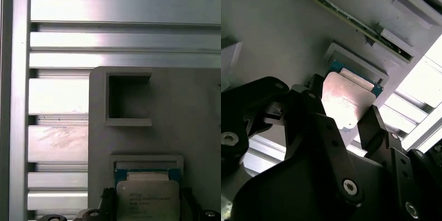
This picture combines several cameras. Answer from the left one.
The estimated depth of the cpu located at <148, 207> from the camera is 144 mm.
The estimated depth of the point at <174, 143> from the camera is 179 mm.
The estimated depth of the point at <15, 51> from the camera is 195 mm.
